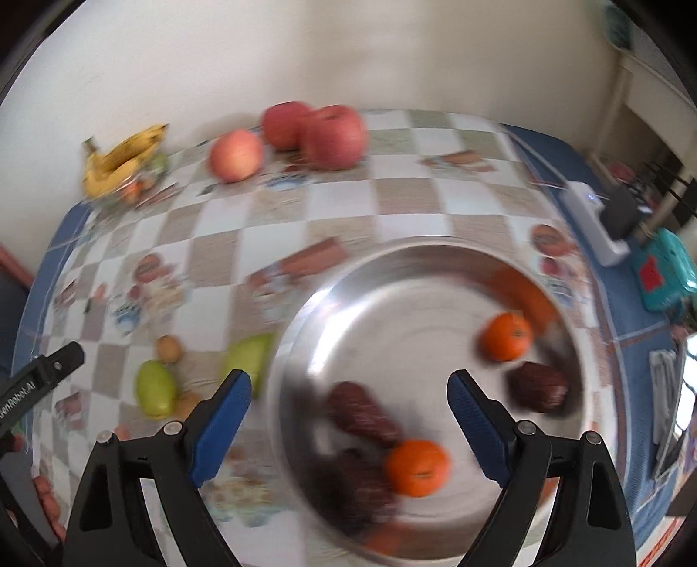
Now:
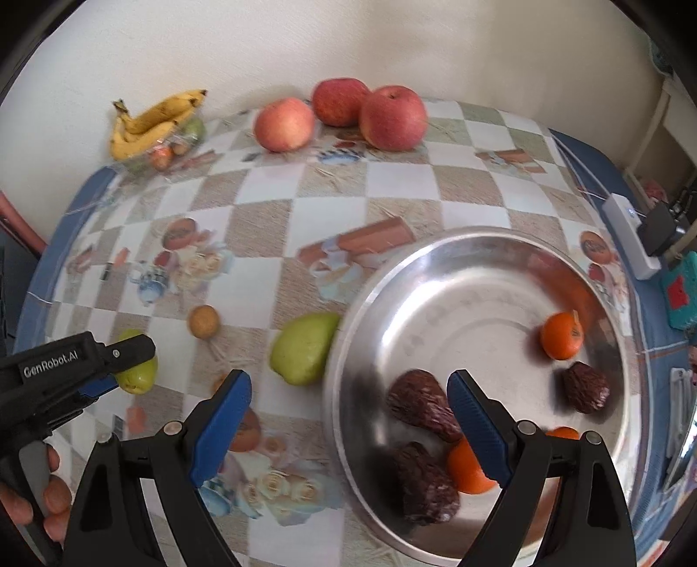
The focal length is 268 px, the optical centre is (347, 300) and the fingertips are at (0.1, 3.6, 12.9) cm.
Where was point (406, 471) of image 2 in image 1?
[346, 476]
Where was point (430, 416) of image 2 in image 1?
[361, 424]
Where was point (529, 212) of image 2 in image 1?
[472, 214]
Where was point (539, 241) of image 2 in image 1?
[476, 244]
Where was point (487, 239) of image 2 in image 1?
[419, 248]
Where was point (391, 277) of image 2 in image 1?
[323, 295]
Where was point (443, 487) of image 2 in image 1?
[378, 490]
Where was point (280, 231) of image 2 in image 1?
[230, 261]
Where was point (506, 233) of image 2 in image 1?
[440, 241]
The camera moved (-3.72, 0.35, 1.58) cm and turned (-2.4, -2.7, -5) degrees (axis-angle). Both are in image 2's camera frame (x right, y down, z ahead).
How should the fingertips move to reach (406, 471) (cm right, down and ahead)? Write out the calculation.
Same point in image 1: (346, 476)
Lens distortion: too large to triangulate
Depth by eye ≈ 12.3 cm
Right of the camera ≈ 3.3 cm
Down from the camera ≈ 9.4 cm
From the fingertips = (right, down, depth) - fingertips = (3.3, 9.4, 12.3) - (0.1, 3.6, 12.9) = (3.2, 5.8, -0.6) cm
Between the fingers? no
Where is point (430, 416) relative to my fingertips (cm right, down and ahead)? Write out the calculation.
Same point in image 1: (361, 424)
Lens distortion: too large to triangulate
Depth by eye ≈ 13.4 cm
Right of the camera ≈ 4.6 cm
Down from the camera ≈ 6.5 cm
From the fingertips = (right, down, depth) - fingertips = (4.6, 6.5, 13.4) - (0.1, 3.6, 12.9) = (4.5, 2.9, 0.5) cm
Between the fingers? no
